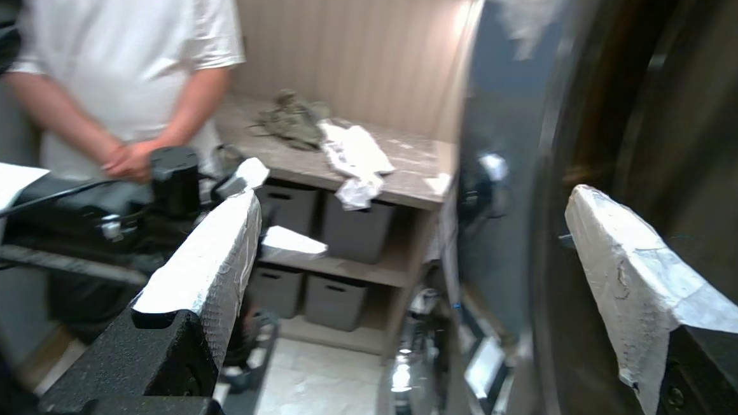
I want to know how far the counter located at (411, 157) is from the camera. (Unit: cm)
146.4 centimeters
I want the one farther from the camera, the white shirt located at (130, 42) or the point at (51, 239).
the white shirt located at (130, 42)
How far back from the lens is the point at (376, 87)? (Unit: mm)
1572 millimeters
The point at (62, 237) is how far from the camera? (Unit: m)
0.519 meters
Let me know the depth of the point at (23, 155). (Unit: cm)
110.4 centimeters
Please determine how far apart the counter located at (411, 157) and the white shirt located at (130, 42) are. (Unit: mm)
879 millimeters
